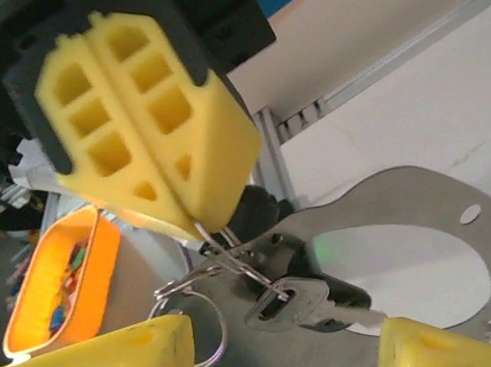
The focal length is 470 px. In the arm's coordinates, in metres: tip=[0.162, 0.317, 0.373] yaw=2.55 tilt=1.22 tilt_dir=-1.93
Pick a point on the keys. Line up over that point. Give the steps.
Keys: at (288, 305)
Going straight down, the gripper lands: below the picture
Gap right in the picture ≈ -0.024 m
Gap up in the picture ≈ 0.026 m
Picture right, in the arm's axes = (cos(yaw), sin(yaw)) = (cos(2.55), sin(2.55)) = (-0.830, 0.558)
Picture up, in the arm's axes = (-sin(yaw), cos(yaw)) = (-0.558, -0.830)
Move = gap right × picture right + gap up × picture up = -0.024 × (-0.830, 0.558) + 0.026 × (-0.558, -0.830) = (0.005, -0.035) m
Target = tip + move = (0.162, 0.317) + (0.005, -0.035) = (0.167, 0.282) m
Distance to move = √(0.005² + (-0.035)²) = 0.035 m
Already lined up (within 0.02 m)? 0.035 ≥ 0.02, so no
